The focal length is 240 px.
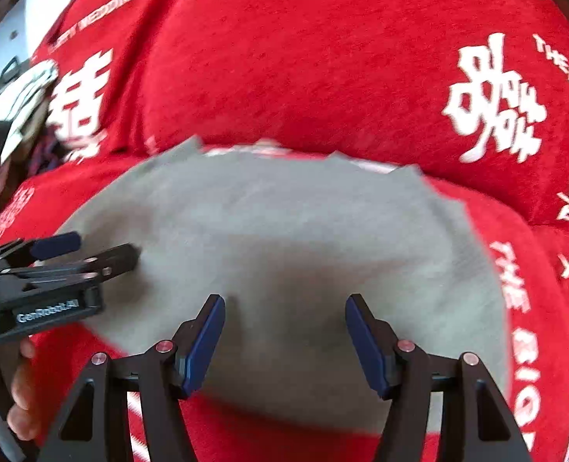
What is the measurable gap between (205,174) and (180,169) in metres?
0.039

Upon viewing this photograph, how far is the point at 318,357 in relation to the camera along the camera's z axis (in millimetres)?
117

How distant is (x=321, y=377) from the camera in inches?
4.34

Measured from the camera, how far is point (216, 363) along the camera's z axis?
4.55 inches

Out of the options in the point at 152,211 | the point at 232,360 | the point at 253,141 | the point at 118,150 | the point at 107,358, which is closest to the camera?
the point at 107,358

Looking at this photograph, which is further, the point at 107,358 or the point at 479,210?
the point at 479,210

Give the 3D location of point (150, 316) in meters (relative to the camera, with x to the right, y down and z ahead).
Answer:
(-0.090, 0.057, 0.134)

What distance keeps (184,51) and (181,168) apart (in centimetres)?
19.8

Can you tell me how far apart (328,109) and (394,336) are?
27.4cm

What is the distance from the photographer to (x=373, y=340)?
0.255ft

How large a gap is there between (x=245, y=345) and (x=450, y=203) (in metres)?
0.249

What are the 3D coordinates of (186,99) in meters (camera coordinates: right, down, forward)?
(-0.151, -0.205, 0.309)

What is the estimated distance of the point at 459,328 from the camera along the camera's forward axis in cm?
11.7

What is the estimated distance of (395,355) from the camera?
0.227 ft

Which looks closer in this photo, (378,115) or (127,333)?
(127,333)

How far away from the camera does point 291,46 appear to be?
230mm

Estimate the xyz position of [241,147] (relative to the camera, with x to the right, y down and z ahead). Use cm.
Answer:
(-6.6, -13.0, 35.2)

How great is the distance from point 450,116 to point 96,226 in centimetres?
42.4

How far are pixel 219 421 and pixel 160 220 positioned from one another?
16.7 centimetres

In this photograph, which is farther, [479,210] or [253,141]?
[253,141]

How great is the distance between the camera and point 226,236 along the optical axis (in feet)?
0.581

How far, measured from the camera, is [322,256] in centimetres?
16.1

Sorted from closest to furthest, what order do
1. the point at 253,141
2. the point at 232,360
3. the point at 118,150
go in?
the point at 232,360, the point at 253,141, the point at 118,150
